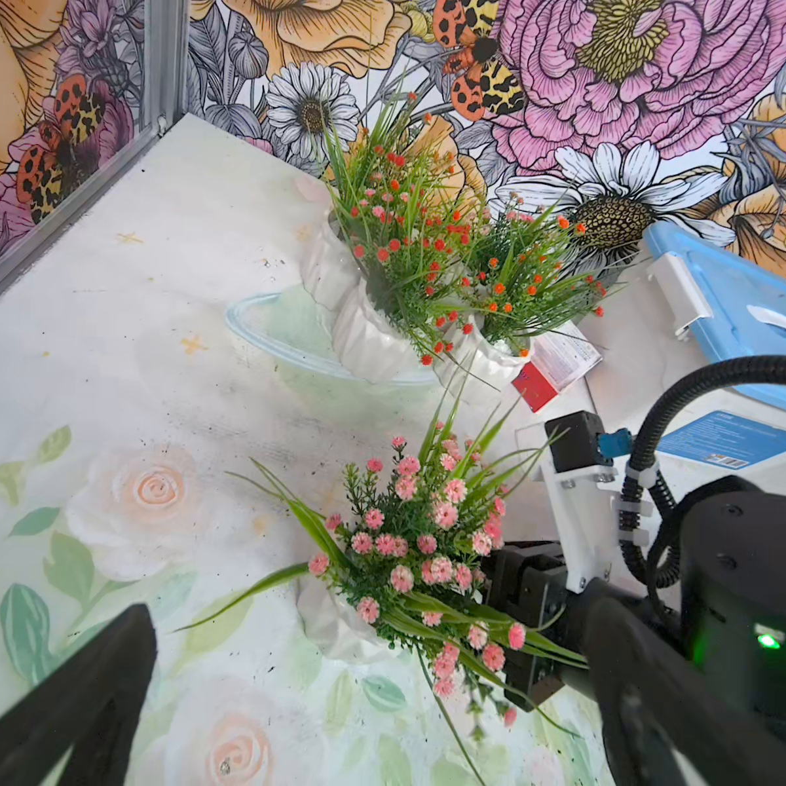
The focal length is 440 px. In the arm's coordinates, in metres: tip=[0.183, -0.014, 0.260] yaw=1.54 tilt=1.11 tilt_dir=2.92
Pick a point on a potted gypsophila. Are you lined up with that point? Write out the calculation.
Potted gypsophila: at (401, 552)
Going straight down, the gripper lands at: (236, 682)
Error right in the picture: about 0.062 m
Error up in the picture: about 0.051 m
Picture right, in the arm's axes = (cos(yaw), sin(yaw)) = (cos(1.54), sin(1.54)) = (0.031, 1.000)
Picture up, in the arm's axes = (-sin(yaw), cos(yaw)) = (-1.000, 0.031)
Move = error right * picture right + error up * picture up = 0.062 * (0.031, 1.000) + 0.051 * (-1.000, 0.031) = (-0.049, 0.064) m
New position = tip + move = (0.183, -0.014) + (-0.049, 0.064) = (0.134, 0.050) m
Distance to move = sqrt((-0.049)^2 + 0.064^2) = 0.081 m
Lined up (within 0.02 m)? 0.081 >= 0.02, so no
